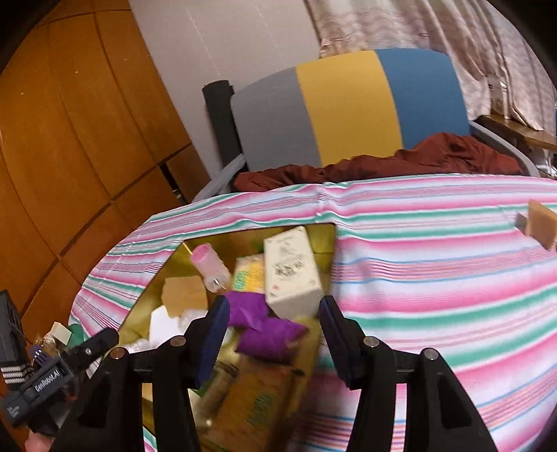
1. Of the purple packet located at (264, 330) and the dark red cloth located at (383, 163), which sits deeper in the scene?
the dark red cloth
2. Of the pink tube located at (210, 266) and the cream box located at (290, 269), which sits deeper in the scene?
the pink tube
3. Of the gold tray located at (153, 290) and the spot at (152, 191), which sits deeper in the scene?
the spot at (152, 191)
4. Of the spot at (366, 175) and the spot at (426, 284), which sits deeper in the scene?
the spot at (366, 175)
